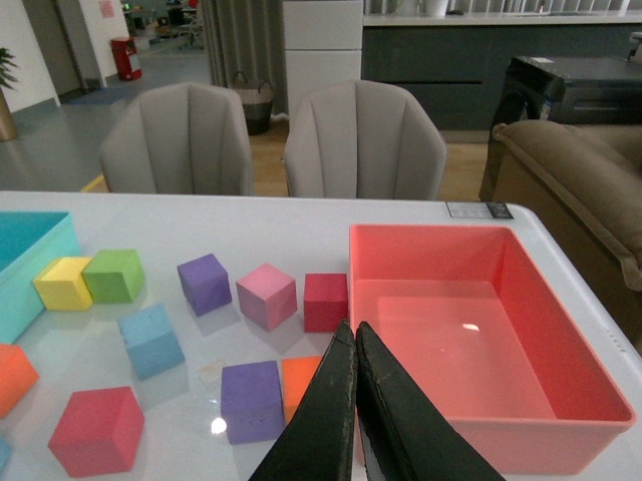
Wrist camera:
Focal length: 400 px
[request] Is the blue block at 152,346's center x pixel coordinate less than the orange cube at 18,375's?
[reply] no
[request] Would moving the purple cube at 251,386 rightward in the camera view bring it horizontally closer to the blue block at 152,346?
[reply] no
[request] Starting at the orange cube at 18,375 and applying the offset to the purple cube at 251,386 twice, on which side of the purple cube at 251,386 do you land, left or right?
[reply] right
[request] Which edge of the photo, right or left, is the salmon bin at 455,298 nearer to?
[reply] right
[request] Does moving the salmon bin at 455,298 to the image centre require decreasing its x-coordinate?
[reply] yes
